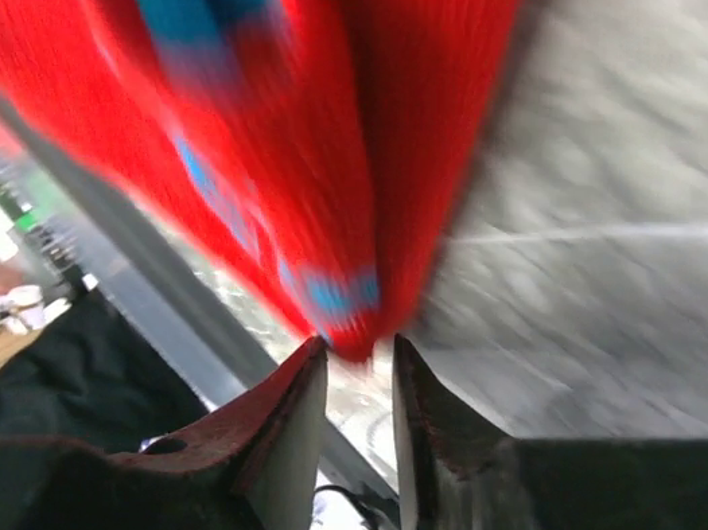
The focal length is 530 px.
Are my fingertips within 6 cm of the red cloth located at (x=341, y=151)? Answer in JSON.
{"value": false}
